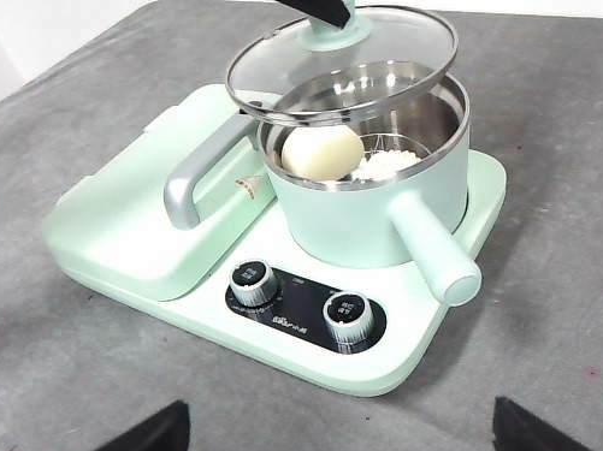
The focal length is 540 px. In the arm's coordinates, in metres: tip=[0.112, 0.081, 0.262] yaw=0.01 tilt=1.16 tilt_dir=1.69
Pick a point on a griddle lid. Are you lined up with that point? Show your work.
Griddle lid: at (140, 217)
Where the gripper would land if lowered vertically: below the image
Error right in the image ≈ -0.204 m
Error up in the image ≈ 0.294 m
Image right, in the arm's axes = (cos(yaw), sin(yaw)) = (cos(0.01), sin(0.01)) = (1.000, 0.010)
Image up, in the arm's axes = (-sin(yaw), cos(yaw)) = (-0.010, 1.000)
Move = error right × image right + error up × image up = -0.204 × (1.000, 0.010) + 0.294 × (-0.010, 1.000) = (-0.207, 0.292) m
Goal = tip + move = (0.112, 0.081) + (-0.207, 0.292) = (-0.095, 0.373) m
Length of the move = √((-0.207)² + 0.292²) = 0.358 m
Lined up (within 0.02 m)? 0.358 ≥ 0.02, so no
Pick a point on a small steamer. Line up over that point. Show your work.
Small steamer: at (367, 181)
Where the gripper would land if lowered vertically: below the image
Error right in the image ≈ -0.006 m
Error up in the image ≈ 0.233 m
Image right, in the arm's axes = (cos(yaw), sin(yaw)) = (cos(0.01), sin(0.01)) = (1.000, 0.010)
Image up, in the arm's axes = (-sin(yaw), cos(yaw)) = (-0.010, 1.000)
Move = error right × image right + error up × image up = -0.006 × (1.000, 0.010) + 0.233 × (-0.010, 1.000) = (-0.008, 0.233) m
Goal = tip + move = (0.112, 0.081) + (-0.008, 0.233) = (0.104, 0.314) m
Length of the move = √((-0.008)² + 0.233²) = 0.233 m
Lined up before moving (within 0.02 m)? 0.233 ≥ 0.02, so no
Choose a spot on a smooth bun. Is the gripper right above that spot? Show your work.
Smooth bun: at (321, 152)
Where the gripper would land if lowered vertically: below the image
Error right in the image ≈ -0.039 m
Error up in the image ≈ 0.284 m
Image right, in the arm's axes = (cos(yaw), sin(yaw)) = (cos(0.01), sin(0.01)) = (1.000, 0.010)
Image up, in the arm's axes = (-sin(yaw), cos(yaw)) = (-0.010, 1.000)
Move = error right × image right + error up × image up = -0.039 × (1.000, 0.010) + 0.284 × (-0.010, 1.000) = (-0.042, 0.284) m
Goal = tip + move = (0.112, 0.081) + (-0.042, 0.284) = (0.070, 0.365) m
Length of the move = √((-0.042)² + 0.284²) = 0.287 m
Lined up (within 0.02 m)? 0.287 ≥ 0.02, so no
